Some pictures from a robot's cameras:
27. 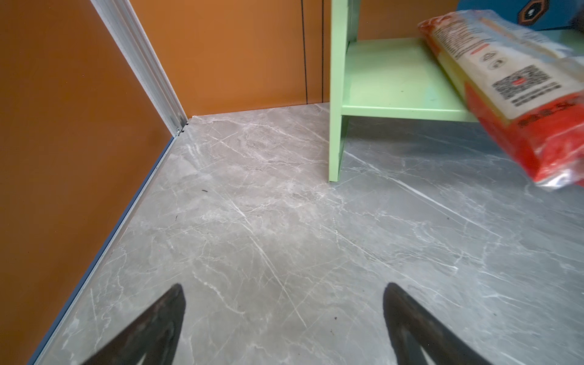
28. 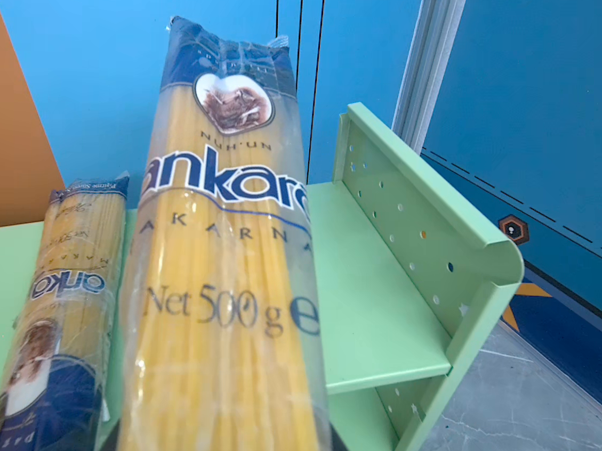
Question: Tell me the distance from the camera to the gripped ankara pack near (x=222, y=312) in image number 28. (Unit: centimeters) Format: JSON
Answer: {"result_cm": 7.9}

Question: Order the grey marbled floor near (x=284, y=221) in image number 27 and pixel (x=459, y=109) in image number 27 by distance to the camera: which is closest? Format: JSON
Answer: {"result": "pixel (x=459, y=109) in image number 27"}

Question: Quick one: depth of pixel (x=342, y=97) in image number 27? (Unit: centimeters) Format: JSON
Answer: {"result_cm": 21.1}

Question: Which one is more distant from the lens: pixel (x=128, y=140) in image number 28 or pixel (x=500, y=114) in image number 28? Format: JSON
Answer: {"result": "pixel (x=500, y=114) in image number 28"}

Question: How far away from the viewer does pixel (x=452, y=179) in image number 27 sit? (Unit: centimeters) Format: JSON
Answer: {"result_cm": 29.0}

